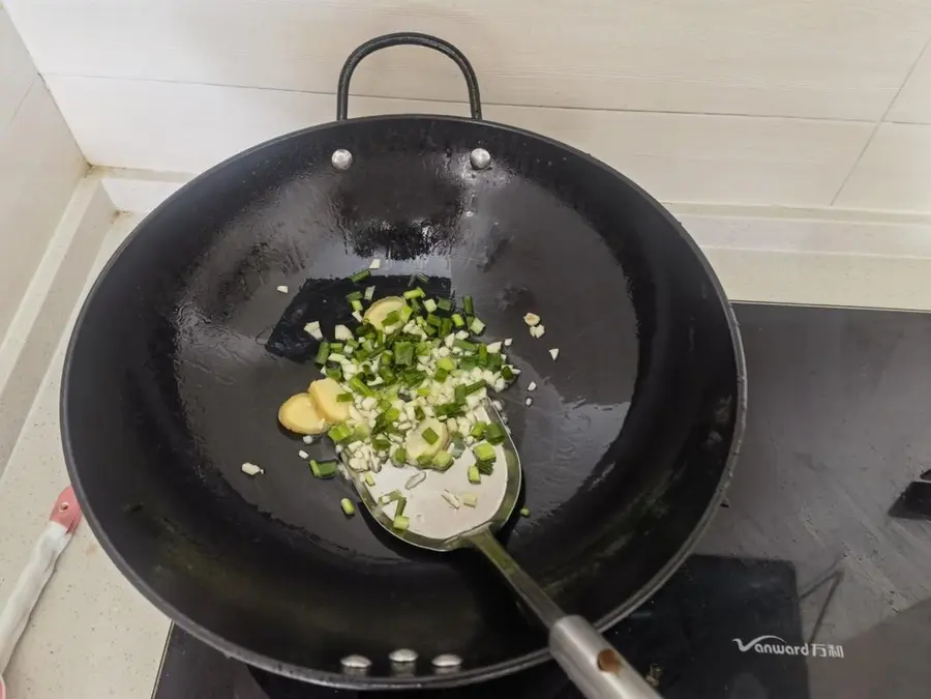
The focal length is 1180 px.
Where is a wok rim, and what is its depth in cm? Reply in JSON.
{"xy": [421, 678], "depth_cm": 52.6}
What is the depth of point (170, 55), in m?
0.73
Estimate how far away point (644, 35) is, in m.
0.70
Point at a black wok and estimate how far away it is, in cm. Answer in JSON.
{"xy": [247, 350], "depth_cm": 68.9}
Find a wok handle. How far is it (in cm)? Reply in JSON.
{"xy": [413, 42], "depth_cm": 65.6}
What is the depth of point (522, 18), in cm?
69.1
